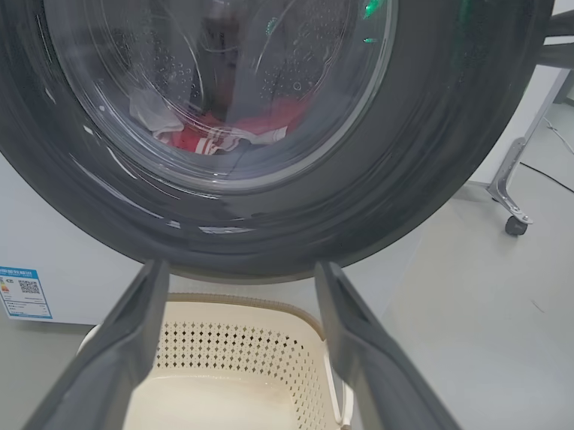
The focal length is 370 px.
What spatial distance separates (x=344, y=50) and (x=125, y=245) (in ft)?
0.963

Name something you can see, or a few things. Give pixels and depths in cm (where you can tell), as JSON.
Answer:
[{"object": "washing machine door", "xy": [443, 135]}, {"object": "blue label", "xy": [22, 291], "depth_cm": 48.4}, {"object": "wheeled stand leg", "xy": [518, 217], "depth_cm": 112.3}]

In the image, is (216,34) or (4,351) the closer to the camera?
(216,34)

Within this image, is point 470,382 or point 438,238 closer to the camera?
point 470,382

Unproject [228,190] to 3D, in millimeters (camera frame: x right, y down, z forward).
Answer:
(-62, -25, 389)

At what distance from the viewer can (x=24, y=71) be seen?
322mm

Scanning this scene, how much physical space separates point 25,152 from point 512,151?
1245 millimetres

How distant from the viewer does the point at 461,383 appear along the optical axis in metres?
0.640

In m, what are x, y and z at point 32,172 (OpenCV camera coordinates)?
(-0.257, -0.044, 0.349)

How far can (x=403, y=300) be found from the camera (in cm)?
79.2

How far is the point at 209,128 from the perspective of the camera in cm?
45.0

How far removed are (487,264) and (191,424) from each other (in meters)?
0.830

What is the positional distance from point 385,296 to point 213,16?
0.433 metres

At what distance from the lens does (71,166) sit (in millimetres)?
356

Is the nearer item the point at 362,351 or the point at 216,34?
the point at 362,351

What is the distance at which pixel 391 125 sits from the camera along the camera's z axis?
13.86 inches

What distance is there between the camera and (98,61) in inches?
14.82

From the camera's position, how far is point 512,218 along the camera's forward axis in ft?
3.738
